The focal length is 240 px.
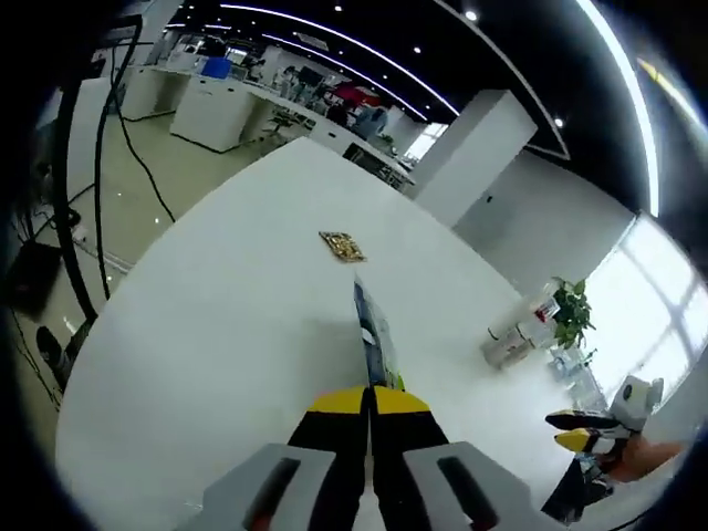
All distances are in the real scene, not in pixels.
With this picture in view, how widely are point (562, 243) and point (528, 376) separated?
2529mm

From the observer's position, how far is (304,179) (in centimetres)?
43.2

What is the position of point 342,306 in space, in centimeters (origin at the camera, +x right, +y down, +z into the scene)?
(-2.3, 2.8, 24.1)

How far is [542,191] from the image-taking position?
2359 mm

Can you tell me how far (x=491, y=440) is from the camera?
0.218 metres

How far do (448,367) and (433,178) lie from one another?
2.586m

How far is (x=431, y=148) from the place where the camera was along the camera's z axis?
2.645 metres

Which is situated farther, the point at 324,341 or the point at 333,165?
the point at 333,165

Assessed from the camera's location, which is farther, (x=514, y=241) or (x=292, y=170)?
(x=514, y=241)

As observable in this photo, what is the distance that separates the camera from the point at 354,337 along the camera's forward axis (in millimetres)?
220

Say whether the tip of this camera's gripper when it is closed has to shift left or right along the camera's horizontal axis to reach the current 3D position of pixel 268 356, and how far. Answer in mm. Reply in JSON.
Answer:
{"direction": "left", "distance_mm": 67}

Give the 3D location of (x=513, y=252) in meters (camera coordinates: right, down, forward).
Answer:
(1.915, -0.350, 2.544)

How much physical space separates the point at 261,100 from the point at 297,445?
9.792 feet

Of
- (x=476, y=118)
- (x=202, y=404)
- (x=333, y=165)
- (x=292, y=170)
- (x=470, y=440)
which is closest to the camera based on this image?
(x=202, y=404)

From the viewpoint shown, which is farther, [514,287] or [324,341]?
[514,287]

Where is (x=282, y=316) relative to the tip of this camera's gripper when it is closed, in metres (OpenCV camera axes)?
(-0.066, -0.020, 0.062)

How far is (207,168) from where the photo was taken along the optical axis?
4.820 feet

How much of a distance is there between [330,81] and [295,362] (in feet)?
19.279

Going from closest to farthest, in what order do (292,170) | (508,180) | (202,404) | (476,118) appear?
(202,404) < (292,170) < (476,118) < (508,180)

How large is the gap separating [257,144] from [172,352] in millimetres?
3243

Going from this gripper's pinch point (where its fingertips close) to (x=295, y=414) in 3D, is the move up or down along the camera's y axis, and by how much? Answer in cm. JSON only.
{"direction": "down", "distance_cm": 4.0}

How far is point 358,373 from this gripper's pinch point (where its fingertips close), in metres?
0.074

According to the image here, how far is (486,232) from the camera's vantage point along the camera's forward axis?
9.870ft

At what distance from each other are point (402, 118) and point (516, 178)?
3689 mm

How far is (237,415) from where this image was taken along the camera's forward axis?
10.9cm

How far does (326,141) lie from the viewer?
1862 mm

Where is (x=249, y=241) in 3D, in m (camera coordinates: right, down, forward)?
(-0.119, -0.040, 0.220)
